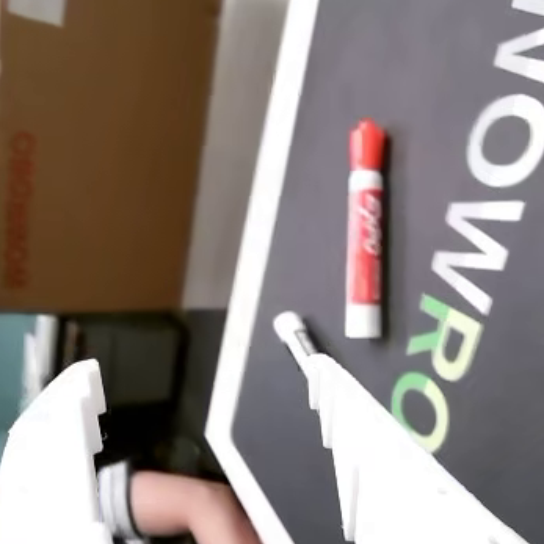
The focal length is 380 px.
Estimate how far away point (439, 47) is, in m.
0.195
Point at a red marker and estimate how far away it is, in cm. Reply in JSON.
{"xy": [362, 314], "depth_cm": 21.8}
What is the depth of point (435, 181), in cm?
19.6
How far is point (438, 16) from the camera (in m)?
0.196
